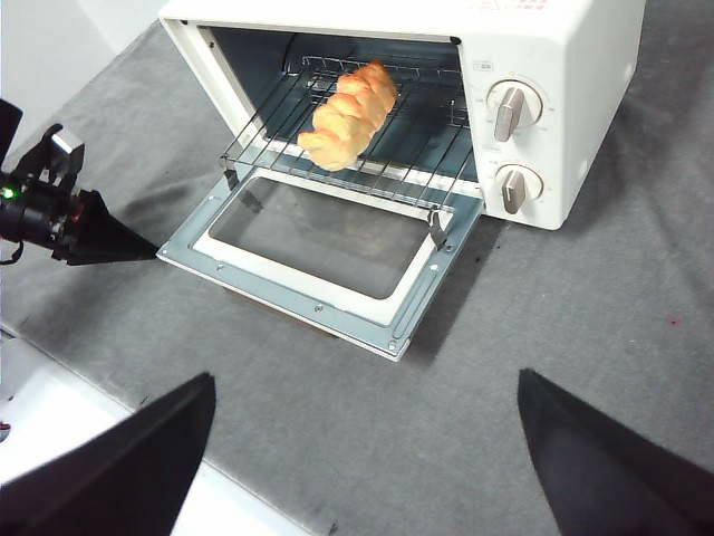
(1) distance the bread at pixel (347, 114) and the spot at pixel (63, 59)
Solution: approx. 1255 millimeters
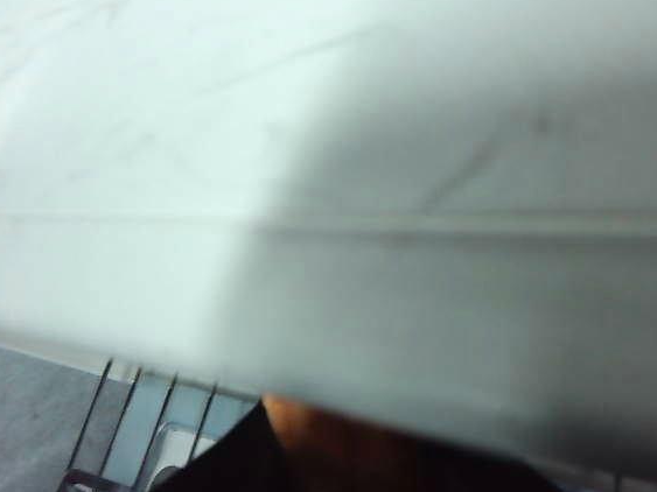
(2) distance the orange bread at pixel (319, 438) and the spot at pixel (323, 103)
Solution: approx. 57 millimeters
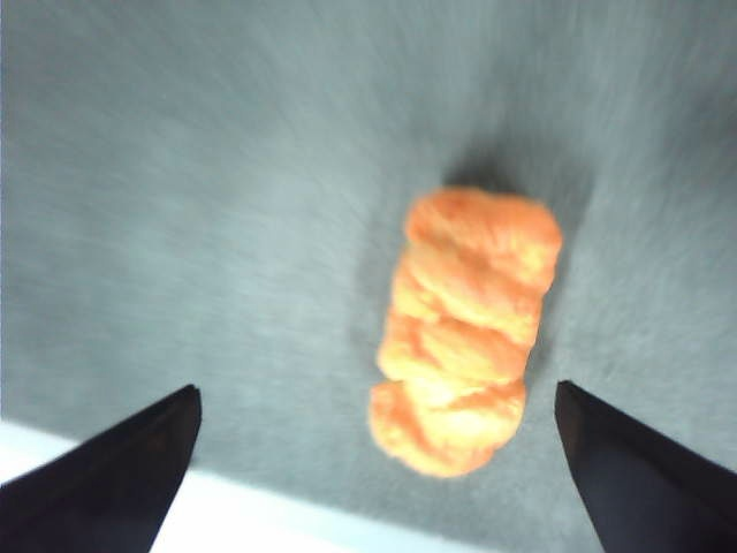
(3) distance the spot at pixel (226, 186) and the grey table at pixel (174, 207)
Solution: approx. 30 millimeters
